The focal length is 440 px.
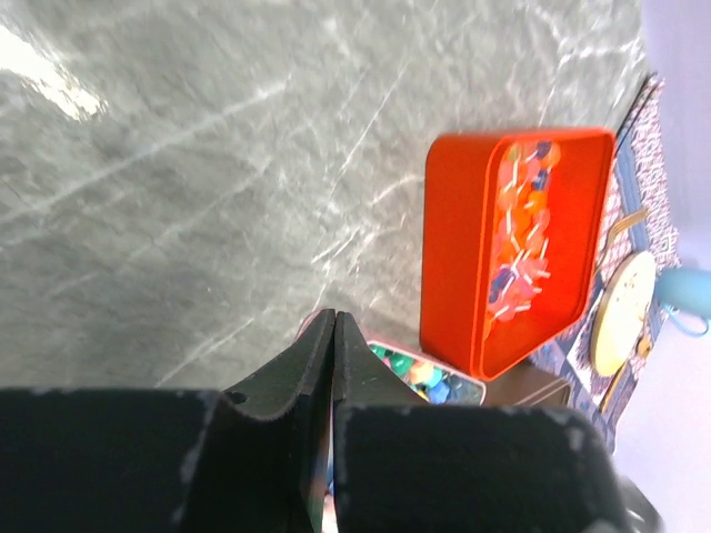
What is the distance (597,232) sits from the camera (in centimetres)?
40.4

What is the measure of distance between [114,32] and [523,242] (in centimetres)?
36.1

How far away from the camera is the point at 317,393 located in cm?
8.2

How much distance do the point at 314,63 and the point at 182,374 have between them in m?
0.18

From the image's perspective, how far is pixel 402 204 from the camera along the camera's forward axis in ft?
1.01

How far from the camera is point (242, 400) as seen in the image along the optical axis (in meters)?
0.07

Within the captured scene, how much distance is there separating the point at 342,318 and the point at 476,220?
0.18 meters

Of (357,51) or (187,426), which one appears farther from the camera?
(357,51)

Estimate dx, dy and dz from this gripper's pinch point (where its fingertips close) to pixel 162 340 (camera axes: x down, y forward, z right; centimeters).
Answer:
(1.9, 7.2, -9.2)

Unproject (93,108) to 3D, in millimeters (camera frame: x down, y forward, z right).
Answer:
(-66, 177, -107)

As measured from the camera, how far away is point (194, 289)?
0.23 meters

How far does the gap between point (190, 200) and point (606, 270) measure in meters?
0.59

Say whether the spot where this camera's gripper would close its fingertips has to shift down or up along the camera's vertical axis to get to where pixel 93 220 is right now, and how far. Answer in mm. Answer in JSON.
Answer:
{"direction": "up", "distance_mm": 39}

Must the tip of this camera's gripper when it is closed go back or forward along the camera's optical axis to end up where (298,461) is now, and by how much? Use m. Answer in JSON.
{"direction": "back", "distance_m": 0.092}

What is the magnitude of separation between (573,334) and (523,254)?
0.785 feet

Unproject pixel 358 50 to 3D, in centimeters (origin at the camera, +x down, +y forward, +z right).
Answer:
(-12.8, 25.2, 0.3)

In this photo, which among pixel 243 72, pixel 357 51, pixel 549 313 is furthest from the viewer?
pixel 549 313

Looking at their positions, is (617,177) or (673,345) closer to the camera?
(617,177)

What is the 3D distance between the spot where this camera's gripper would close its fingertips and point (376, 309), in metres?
0.17

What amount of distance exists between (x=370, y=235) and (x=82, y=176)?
17.1cm

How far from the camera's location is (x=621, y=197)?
1.866 feet

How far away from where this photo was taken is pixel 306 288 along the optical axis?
0.894 feet

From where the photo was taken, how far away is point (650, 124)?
22.38 inches

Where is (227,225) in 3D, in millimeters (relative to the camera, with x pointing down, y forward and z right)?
(-23, 228, -67)

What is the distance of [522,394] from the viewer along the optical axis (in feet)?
1.38

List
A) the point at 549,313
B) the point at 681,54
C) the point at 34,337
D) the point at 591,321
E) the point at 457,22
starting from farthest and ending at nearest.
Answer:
the point at 591,321, the point at 681,54, the point at 549,313, the point at 457,22, the point at 34,337

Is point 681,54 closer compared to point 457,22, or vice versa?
point 457,22
